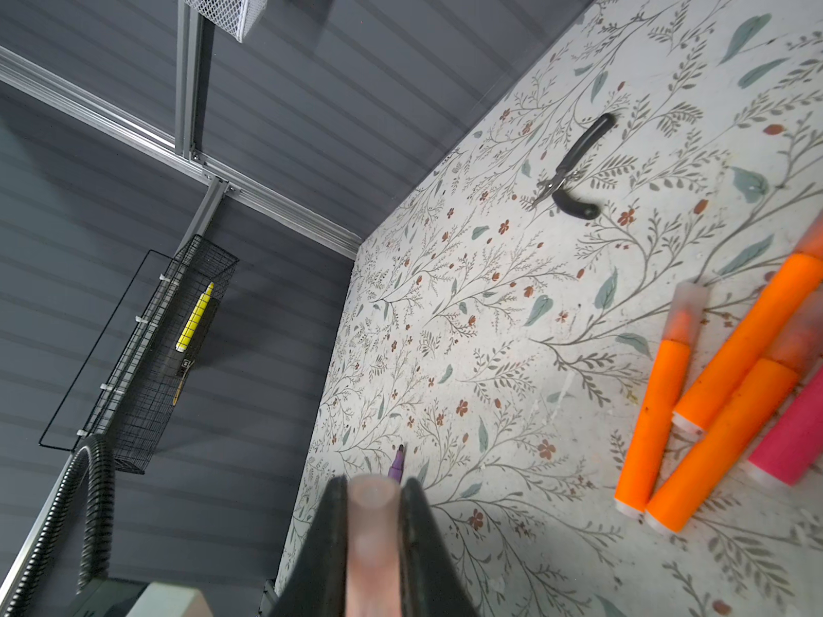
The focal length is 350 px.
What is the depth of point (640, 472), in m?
0.197
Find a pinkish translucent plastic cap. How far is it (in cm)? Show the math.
Location: (690, 296)
Endpoints: (678, 341), (694, 283)
Size in pixels = √((694 - 678)² + (341 - 283)²) = 60 px
Actual size ≈ 3.4 cm
Distance from the camera = focal length · actual size / size in pixels = 350 · 3.4 / 60 = 19.8 cm
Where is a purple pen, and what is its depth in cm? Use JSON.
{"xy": [399, 459], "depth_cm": 41.1}
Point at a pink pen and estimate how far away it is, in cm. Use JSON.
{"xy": [776, 466], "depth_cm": 15.3}
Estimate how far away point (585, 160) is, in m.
0.332
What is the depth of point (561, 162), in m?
0.344
